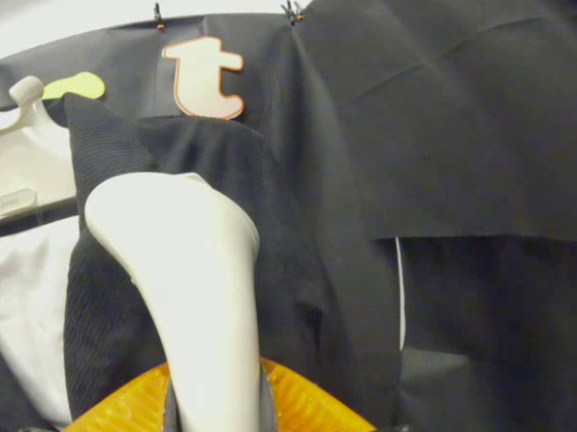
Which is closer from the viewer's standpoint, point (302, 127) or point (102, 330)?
point (102, 330)

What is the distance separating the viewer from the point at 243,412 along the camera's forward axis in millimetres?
93

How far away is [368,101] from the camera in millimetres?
663

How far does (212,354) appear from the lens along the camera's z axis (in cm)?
10.2

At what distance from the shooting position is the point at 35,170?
0.158 meters

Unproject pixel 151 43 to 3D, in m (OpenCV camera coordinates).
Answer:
(-0.319, -0.531, 0.635)

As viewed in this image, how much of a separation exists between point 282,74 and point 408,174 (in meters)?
0.472

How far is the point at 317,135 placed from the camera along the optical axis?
80.9 cm

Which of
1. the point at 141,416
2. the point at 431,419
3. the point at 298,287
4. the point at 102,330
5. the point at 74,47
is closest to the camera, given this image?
the point at 141,416

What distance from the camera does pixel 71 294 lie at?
5.24 inches

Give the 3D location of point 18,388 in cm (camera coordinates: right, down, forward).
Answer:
(-16.2, 12.5, 10.8)

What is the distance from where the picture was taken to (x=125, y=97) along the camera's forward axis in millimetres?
594

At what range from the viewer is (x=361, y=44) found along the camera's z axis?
0.611 m

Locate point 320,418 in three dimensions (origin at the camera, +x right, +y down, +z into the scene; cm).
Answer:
(1.6, 7.8, 8.5)

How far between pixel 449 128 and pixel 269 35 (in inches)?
24.54

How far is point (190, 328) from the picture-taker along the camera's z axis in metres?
0.106

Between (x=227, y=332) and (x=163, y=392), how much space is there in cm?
4.0

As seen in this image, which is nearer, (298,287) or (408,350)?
(298,287)

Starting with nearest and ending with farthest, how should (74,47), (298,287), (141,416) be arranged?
(141,416)
(298,287)
(74,47)

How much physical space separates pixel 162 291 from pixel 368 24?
74.6 centimetres

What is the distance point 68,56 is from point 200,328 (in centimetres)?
80.7

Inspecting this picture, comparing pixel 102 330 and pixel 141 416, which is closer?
pixel 141 416

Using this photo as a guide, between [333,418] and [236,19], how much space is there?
101.3 centimetres
